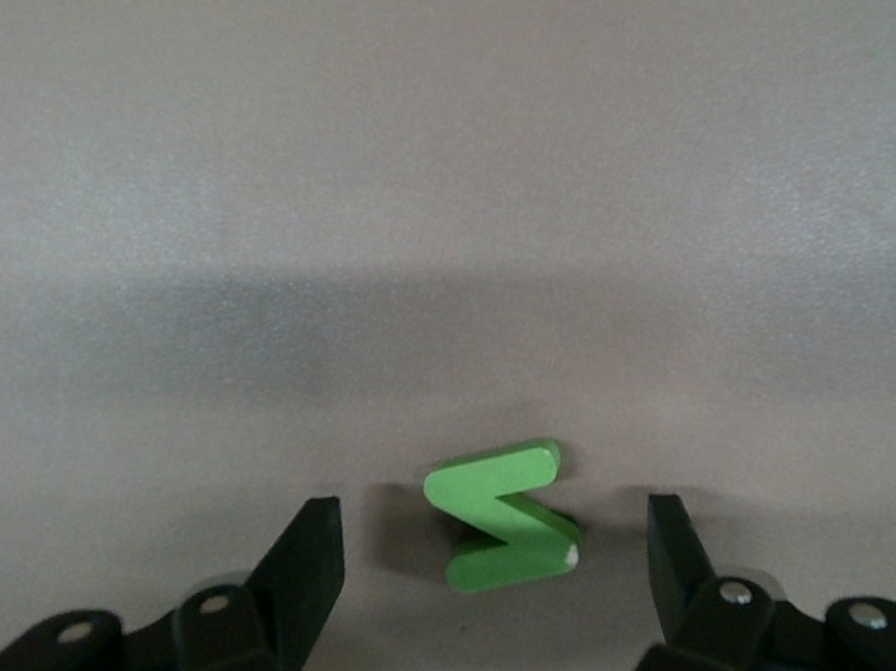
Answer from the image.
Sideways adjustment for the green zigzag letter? right 0.9 cm
